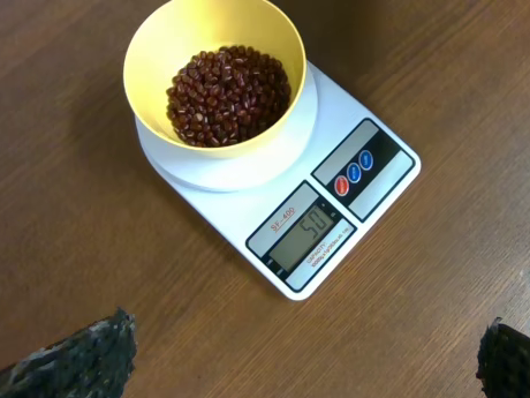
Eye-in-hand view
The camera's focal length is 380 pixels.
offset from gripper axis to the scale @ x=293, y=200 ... Left: 1.5cm; down: 4.9cm
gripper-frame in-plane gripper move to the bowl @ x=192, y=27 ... Left: 8.8cm; up: 7.2cm
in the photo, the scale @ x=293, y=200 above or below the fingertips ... Above
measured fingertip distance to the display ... 19.2cm
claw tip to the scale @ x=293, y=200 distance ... 19.7cm
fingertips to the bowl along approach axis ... 23.4cm
